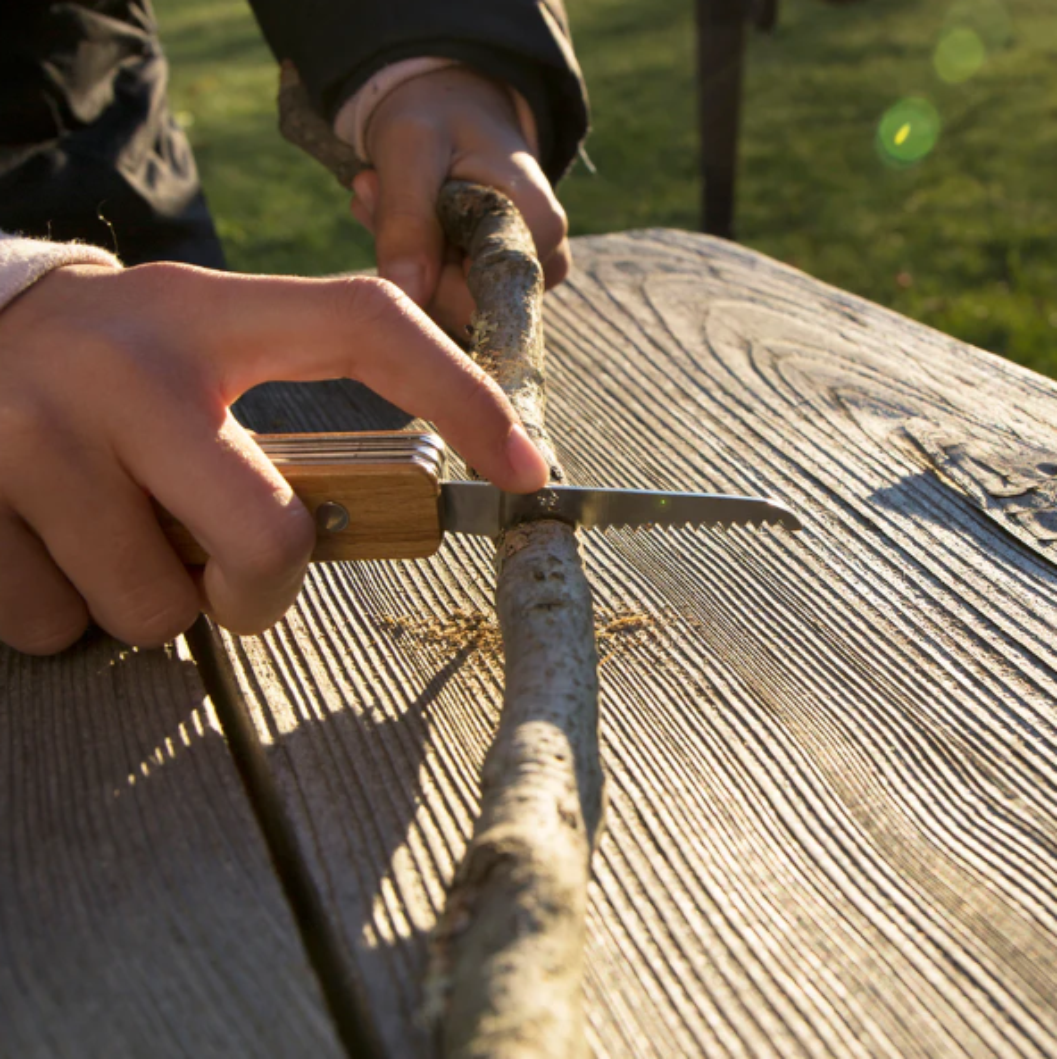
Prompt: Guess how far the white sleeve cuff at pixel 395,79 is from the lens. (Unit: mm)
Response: It's about 490 millimeters away.

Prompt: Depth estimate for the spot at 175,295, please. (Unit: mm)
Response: It's 321 millimeters away.

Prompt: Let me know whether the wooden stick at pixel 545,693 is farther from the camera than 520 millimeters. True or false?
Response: False.

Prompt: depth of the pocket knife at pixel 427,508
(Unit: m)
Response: Roughly 0.328 meters.

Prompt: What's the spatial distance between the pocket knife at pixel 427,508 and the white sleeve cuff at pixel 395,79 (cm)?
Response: Somewhere around 21.2 centimeters.

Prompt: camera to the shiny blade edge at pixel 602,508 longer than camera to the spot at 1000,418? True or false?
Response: False.

